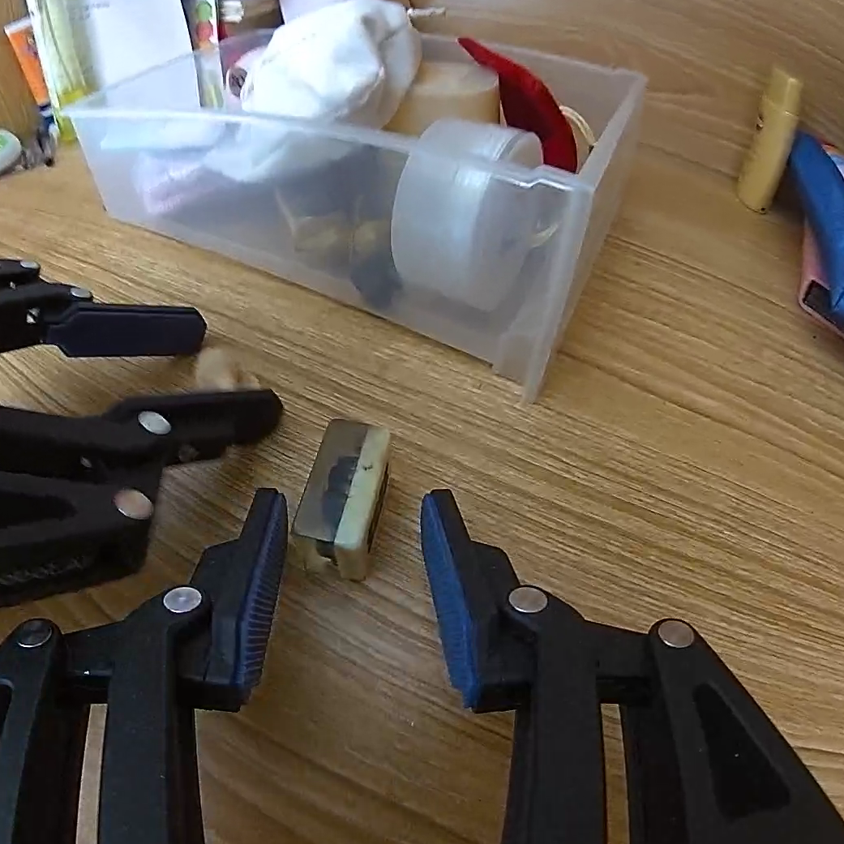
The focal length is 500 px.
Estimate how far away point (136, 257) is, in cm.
23.1
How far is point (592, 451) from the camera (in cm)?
14.4
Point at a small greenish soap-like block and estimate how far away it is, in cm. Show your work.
Position in the image: (346, 499)
Edge pixels: (327, 563), (358, 421)
Span in pixels = √((358 - 327)² + (563 - 421)²) = 145 px
True span ≈ 3.6 cm
Depth = focal length × true span / span in pixels = 500 × 3.6 / 145 = 12.4 cm
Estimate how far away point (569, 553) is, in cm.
12.4
